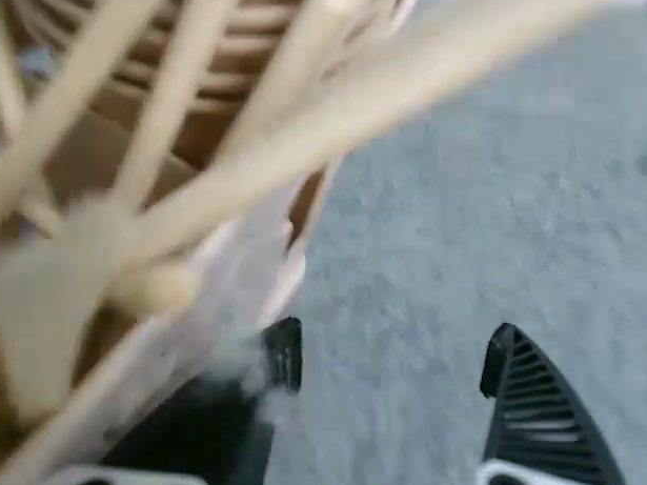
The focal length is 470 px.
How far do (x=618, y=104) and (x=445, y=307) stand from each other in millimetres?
235

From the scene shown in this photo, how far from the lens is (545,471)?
0.248 ft

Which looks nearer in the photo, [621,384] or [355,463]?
[355,463]

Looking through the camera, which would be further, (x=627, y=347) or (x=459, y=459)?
(x=627, y=347)

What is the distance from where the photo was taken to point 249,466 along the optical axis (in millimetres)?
87

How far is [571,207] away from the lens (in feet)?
0.929

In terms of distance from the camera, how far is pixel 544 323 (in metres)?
0.236

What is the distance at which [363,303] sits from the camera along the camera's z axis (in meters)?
0.234

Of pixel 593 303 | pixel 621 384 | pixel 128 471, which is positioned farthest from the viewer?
pixel 593 303

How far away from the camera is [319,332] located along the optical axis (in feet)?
0.734

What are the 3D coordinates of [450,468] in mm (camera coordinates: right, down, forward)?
(52, 93, 195)

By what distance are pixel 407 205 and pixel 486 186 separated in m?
0.054

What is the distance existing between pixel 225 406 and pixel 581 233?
24.9cm

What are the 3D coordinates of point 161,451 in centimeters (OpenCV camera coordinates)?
(-2.7, 3.5, 8.0)

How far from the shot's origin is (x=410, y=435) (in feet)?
0.661

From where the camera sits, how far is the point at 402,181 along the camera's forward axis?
11.19 inches

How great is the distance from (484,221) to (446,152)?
58 millimetres

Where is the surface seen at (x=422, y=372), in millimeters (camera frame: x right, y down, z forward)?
(45, 60, 217)

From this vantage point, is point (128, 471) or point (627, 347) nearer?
point (128, 471)

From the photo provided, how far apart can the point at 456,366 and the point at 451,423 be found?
2.6cm

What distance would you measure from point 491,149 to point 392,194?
8.2 centimetres

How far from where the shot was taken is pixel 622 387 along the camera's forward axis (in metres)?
0.220

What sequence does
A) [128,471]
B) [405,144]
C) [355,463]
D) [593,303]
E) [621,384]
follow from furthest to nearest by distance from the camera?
[405,144] → [593,303] → [621,384] → [355,463] → [128,471]
